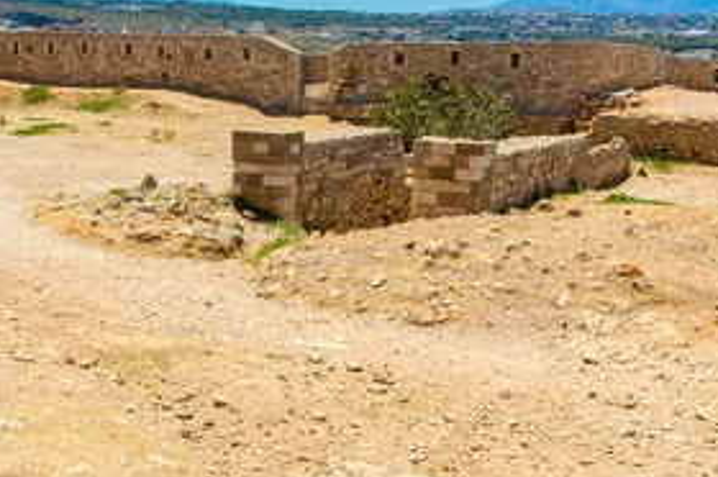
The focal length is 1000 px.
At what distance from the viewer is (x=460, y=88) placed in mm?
23826

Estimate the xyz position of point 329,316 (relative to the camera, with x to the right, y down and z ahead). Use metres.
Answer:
(-0.27, 0.69, 8.76)

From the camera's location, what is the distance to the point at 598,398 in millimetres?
6939

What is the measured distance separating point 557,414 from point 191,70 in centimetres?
2164

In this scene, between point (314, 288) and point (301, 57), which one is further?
point (301, 57)

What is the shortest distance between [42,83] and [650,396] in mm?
23677

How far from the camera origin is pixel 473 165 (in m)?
12.0

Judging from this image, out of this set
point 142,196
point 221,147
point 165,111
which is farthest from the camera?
point 165,111

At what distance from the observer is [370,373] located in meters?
7.13

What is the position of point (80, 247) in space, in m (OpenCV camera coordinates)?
(-3.06, 0.10, 10.71)

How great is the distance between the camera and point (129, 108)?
80.9 ft

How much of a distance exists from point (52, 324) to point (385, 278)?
3.18m

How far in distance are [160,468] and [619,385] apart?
11.7ft

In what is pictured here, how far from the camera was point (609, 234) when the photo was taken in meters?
10.4

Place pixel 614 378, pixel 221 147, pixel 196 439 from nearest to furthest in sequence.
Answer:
pixel 196 439 < pixel 614 378 < pixel 221 147

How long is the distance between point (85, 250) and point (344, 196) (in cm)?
380

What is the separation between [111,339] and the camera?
731 cm

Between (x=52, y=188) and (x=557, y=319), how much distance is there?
8.23 m

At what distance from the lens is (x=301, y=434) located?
5813 millimetres

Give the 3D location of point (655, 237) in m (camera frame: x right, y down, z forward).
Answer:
(2.94, -0.01, 10.48)

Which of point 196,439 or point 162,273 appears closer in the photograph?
point 196,439

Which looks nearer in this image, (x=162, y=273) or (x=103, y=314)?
(x=103, y=314)

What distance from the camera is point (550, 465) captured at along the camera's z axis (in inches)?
228
